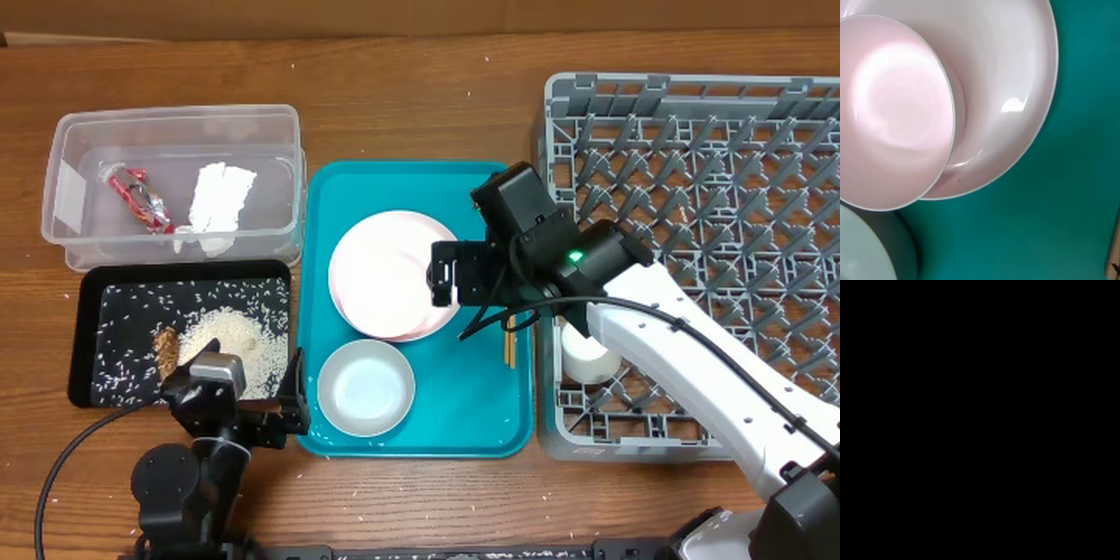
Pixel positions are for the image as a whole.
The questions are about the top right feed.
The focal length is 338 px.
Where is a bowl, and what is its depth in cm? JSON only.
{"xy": [875, 108], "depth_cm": 26.1}
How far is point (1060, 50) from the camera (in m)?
0.210
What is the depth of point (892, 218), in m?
0.248
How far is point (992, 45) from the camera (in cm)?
22.1
